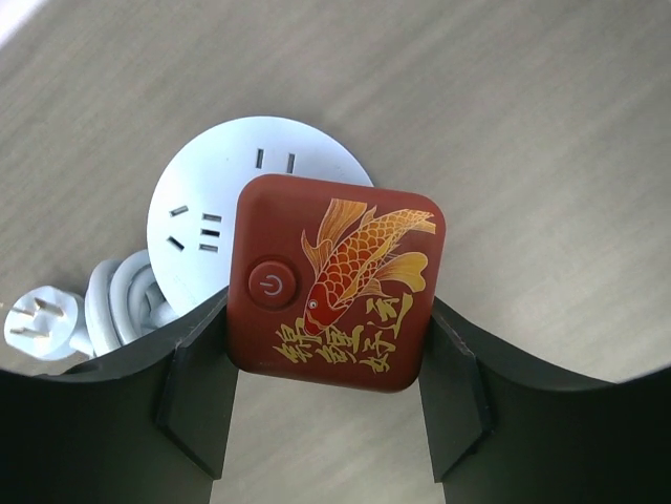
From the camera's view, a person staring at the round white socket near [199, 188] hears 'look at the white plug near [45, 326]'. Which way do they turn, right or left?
Left.

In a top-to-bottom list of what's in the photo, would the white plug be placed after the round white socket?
Yes.

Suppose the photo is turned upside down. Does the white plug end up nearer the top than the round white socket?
Yes.

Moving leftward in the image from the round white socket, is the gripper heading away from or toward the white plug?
Toward.

